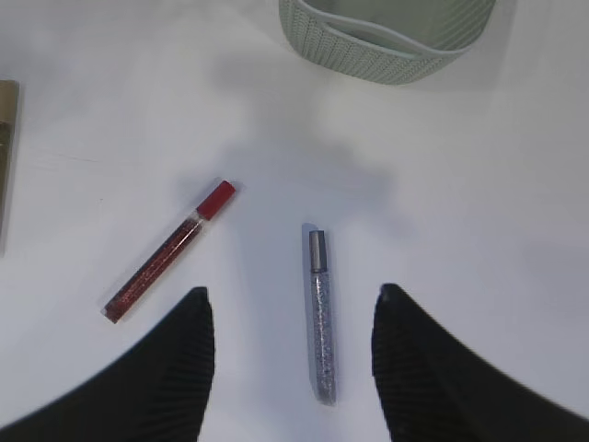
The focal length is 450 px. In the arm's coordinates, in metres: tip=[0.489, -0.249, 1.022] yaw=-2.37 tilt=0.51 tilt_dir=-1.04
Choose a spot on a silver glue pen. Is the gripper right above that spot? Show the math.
Silver glue pen: pixel (319, 316)
Where the gripper would land: (246, 256)
Error right in the picture ≈ 0.055 m
Error up in the picture ≈ -0.047 m
Picture right, in the arm's axes = (cos(yaw), sin(yaw)) = (cos(-2.37), sin(-2.37)) = (-0.717, -0.697)
Picture up, in the arm's axes = (-sin(yaw), cos(yaw)) = (0.697, -0.717)
Move = error right · picture right + error up · picture up = 0.055 · (-0.717, -0.697) + (-0.047) · (0.697, -0.717) = (-0.072, -0.005) m
Goal = tip + move = (0.489, -0.249) + (-0.072, -0.005) = (0.417, -0.254) m
Distance to move = √((-0.072)² + (-0.005)²) = 0.072 m
Lined up (within 0.02 m)? 0.072 ≥ 0.02, so no
